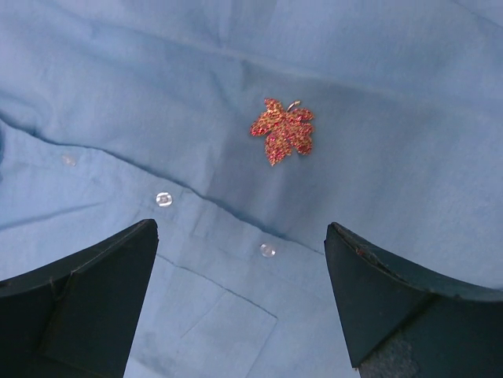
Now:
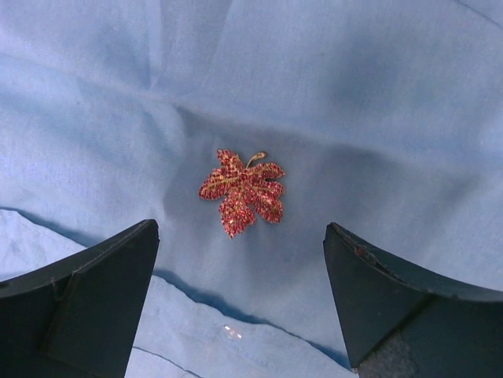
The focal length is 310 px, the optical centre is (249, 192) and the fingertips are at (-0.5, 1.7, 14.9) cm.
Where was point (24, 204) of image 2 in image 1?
[110, 143]
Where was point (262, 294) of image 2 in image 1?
[294, 215]
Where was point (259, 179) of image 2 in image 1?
[295, 121]
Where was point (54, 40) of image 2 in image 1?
[155, 16]
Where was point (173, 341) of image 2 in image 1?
[217, 262]
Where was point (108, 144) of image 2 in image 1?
[183, 94]
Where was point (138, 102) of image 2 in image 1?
[207, 63]
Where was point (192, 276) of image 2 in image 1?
[239, 199]
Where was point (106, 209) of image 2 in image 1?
[174, 147]
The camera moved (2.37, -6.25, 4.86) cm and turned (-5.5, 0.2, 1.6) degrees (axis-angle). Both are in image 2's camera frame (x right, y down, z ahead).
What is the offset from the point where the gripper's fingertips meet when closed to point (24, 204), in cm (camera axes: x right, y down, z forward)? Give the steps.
Same point in image 1: (110, 143)
Lens distortion: small
Without the rotation = (110, 143) rotated by (5.5, -0.2, -1.6) degrees = (104, 116)
Parallax in y = 116 − 204 = -88 px
Pixels from centre = 116 − 192 = -76 px
Depth = (focal length × move down − pixels from centre × move ahead) ÷ parallax = (310 × (-6.25) − (-76) × 4.86) ÷ (-88) = (-1937.5 − (-369.36)) ÷ (-88) = -1568.14 ÷ (-88) = 17.8 cm
Right of the camera ≈ -13.1 cm
Down from the camera ≈ 0.7 cm
Offset = (right, down, depth) − fingertips = (-13.1, 0.7, 17.8) − (-0.5, 1.7, 14.9) = (-12.6, -1.0, 2.9) cm
Would the fingertips close on that exact spot? no
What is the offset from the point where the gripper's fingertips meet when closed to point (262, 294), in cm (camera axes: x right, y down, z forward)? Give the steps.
Same point in image 1: (294, 215)
Lens distortion: small
Without the rotation = (294, 215) rotated by (5.5, -0.2, -1.6) degrees = (293, 184)
Parallax in y = 184 − 294 = -110 px
Pixels from centre = 184 − 192 = -8 px
Depth = (focal length × move down − pixels from centre × move ahead) ÷ parallax = (310 × (-6.25) − (-8) × 4.86) ÷ (-110) = (-1937.5 − (-38.88)) ÷ (-110) = -1898.62 ÷ (-110) = 17.3 cm
Right of the camera = (x − centre x) × depth ÷ focal length = (262 − 249) × 17.3 ÷ 310 = 0.7 cm
Down from the camera = (y − centre y) × depth ÷ focal length = (294 − 192) × 17.3 ÷ 310 = 5.7 cm
Offset = (right, down, depth) − fingertips = (0.7, 5.7, 17.3) − (-0.5, 1.7, 14.9) = (1.2, 4.0, 2.4) cm
Would the fingertips close on that exact spot? no
